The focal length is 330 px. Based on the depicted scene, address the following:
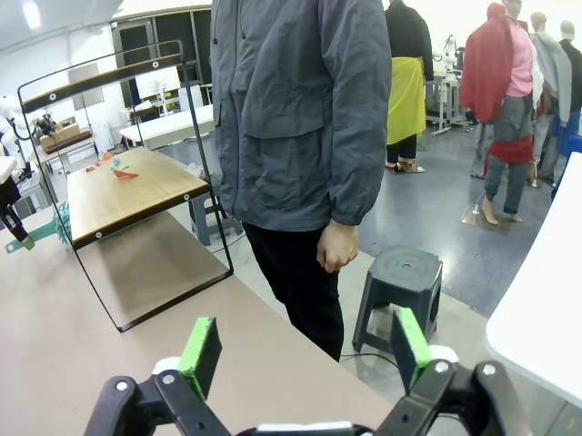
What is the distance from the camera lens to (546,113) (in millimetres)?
2046

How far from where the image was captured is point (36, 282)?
54.9 cm

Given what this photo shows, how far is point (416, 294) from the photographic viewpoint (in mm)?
1075

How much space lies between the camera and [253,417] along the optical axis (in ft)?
1.01

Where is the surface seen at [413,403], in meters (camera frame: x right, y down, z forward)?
(0.033, 0.048, 0.076)

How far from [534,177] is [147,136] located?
3098 mm

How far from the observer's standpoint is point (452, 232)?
6.521ft

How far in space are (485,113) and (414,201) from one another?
35.02 inches

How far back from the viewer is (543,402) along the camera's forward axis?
2.826ft

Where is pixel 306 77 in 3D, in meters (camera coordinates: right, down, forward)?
(0.025, -0.256, 0.526)

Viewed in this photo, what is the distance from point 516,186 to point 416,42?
142.1 centimetres

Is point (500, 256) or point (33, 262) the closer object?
point (33, 262)

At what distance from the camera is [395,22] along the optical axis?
7.219 ft

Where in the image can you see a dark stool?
[405, 273]

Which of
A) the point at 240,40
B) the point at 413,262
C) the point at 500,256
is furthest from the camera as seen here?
the point at 500,256

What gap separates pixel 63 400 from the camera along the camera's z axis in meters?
0.31

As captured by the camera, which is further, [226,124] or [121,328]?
[226,124]

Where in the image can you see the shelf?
(128, 194)

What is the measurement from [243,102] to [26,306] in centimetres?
59.8
